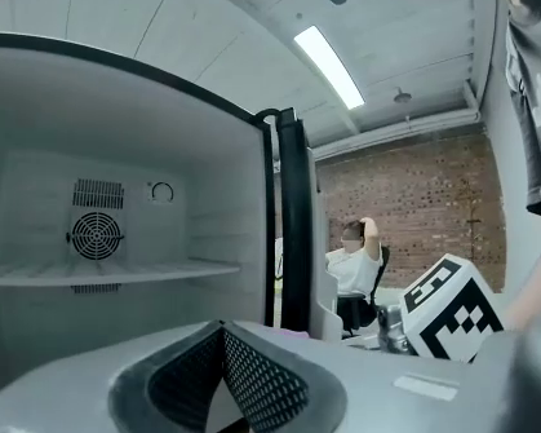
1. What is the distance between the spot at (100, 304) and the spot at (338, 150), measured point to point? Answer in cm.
350.1 cm
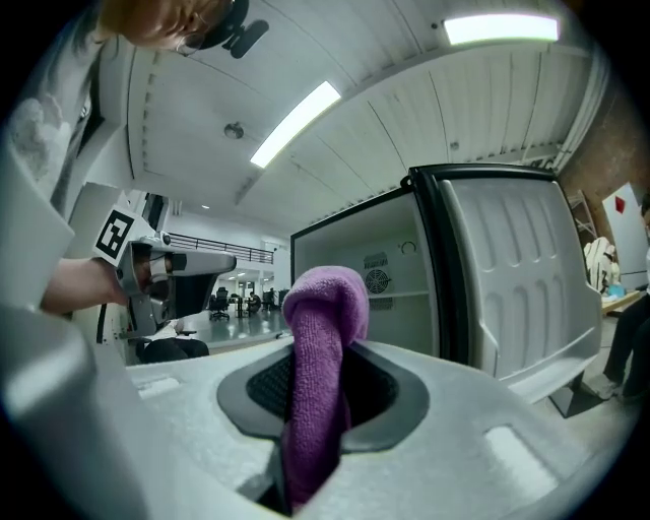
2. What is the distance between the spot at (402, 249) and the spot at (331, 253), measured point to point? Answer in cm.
27.3 cm
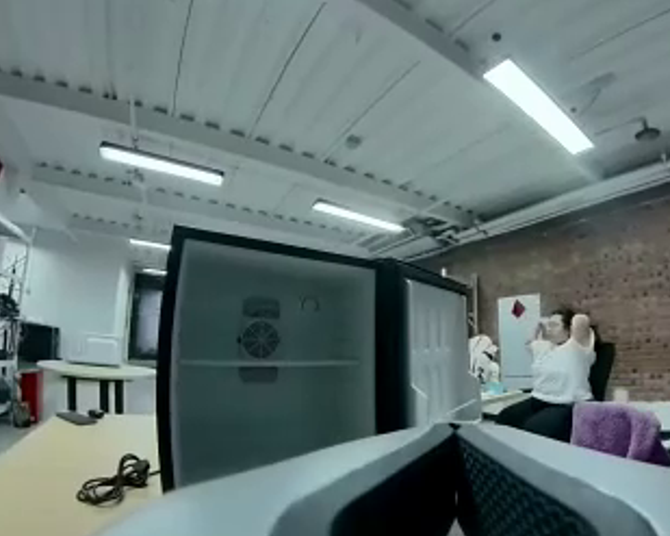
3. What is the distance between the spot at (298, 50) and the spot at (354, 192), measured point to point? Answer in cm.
191.3 cm
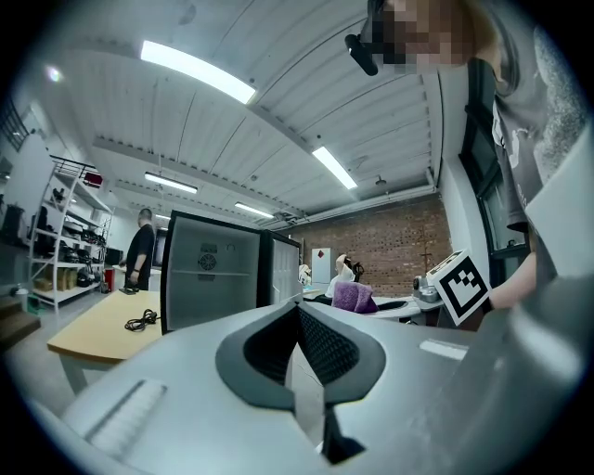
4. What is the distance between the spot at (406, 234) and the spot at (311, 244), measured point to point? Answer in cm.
256.2 cm
